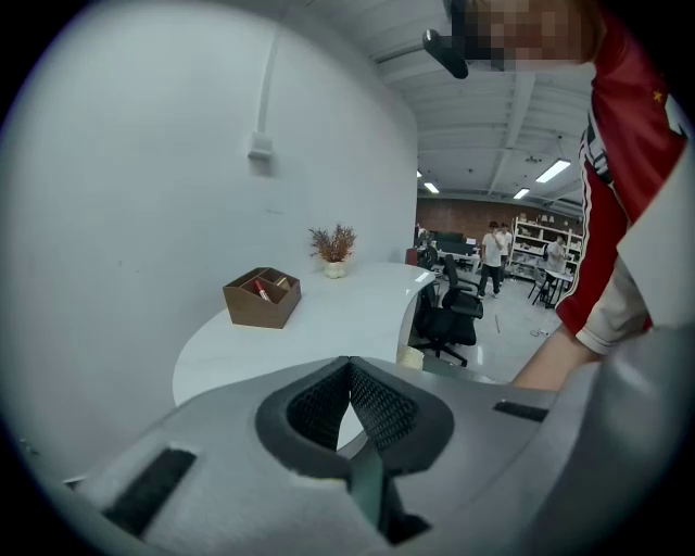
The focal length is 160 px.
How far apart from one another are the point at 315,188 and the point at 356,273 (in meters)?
0.51

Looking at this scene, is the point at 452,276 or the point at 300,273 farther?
the point at 452,276

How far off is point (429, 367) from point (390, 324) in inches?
35.37

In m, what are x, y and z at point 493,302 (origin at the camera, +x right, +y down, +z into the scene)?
(2.929, 0.495, 2.587)

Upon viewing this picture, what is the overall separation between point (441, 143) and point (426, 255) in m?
2.61

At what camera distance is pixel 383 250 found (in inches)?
59.04

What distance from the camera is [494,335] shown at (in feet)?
5.74

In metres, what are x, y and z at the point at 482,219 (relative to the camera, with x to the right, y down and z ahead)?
(4.440, -1.882, 4.252)

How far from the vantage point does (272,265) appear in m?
0.69

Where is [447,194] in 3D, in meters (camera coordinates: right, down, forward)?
(3.350, -2.729, 4.545)

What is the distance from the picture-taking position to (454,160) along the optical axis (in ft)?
9.03

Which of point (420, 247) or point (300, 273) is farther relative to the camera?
point (420, 247)

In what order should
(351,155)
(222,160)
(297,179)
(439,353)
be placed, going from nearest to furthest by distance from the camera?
1. (222,160)
2. (297,179)
3. (351,155)
4. (439,353)

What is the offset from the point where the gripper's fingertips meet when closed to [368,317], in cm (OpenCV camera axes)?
(6.0, 6.8, 37.4)

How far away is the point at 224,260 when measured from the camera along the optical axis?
1.742 feet

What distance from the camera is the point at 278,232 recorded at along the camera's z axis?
68.5 centimetres

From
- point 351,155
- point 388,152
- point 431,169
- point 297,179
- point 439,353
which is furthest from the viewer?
point 431,169

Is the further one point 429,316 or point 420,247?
point 420,247

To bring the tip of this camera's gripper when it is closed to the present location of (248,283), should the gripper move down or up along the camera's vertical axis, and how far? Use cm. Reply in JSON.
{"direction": "up", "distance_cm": 3.5}

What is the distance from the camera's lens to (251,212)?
57.2cm

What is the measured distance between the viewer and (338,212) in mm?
943

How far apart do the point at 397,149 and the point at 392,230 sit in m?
0.86

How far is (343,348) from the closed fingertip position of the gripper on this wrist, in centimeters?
27.7

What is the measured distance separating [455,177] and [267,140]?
5.20 metres

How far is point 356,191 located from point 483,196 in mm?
5798

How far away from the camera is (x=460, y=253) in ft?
10.40

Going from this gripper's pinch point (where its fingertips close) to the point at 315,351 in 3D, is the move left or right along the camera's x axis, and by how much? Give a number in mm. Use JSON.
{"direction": "left", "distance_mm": 78}
